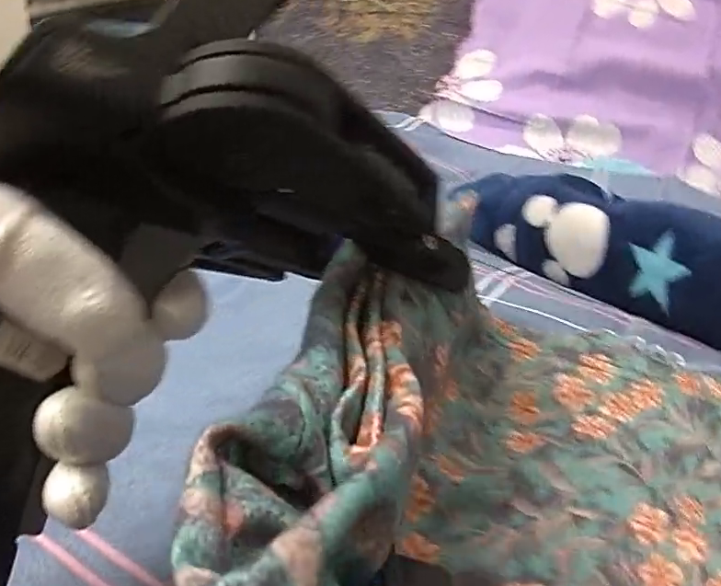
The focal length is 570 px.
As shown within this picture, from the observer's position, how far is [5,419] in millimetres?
102

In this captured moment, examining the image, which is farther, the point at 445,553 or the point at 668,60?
the point at 668,60

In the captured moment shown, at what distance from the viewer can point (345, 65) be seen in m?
1.15

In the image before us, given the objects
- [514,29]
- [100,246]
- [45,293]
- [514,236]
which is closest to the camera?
[45,293]

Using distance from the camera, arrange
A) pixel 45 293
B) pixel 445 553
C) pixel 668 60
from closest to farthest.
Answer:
pixel 45 293, pixel 445 553, pixel 668 60

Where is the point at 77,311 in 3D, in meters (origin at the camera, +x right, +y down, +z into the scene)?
(-0.055, 0.002, 0.102)

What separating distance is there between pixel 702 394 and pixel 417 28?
3.364 feet

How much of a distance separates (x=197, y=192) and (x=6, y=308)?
0.05 metres

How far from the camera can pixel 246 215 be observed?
0.14 metres

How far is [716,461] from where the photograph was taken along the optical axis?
238mm

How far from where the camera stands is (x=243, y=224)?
0.14m

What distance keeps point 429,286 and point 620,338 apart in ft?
0.67

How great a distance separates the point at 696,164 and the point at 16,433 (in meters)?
1.03

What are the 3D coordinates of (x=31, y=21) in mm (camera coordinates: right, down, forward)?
(-1669, -1498, 2354)

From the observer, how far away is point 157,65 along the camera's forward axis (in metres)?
0.11

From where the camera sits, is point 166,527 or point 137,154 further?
point 166,527

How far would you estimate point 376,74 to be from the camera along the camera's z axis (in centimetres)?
111.2

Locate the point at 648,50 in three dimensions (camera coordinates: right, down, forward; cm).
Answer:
(53.5, -46.9, 88.7)

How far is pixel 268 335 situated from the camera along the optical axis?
0.34 m

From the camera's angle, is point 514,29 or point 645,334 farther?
point 514,29

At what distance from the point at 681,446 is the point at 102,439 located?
10.25 inches

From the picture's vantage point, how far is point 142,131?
10.7 centimetres

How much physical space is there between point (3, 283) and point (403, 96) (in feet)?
3.48
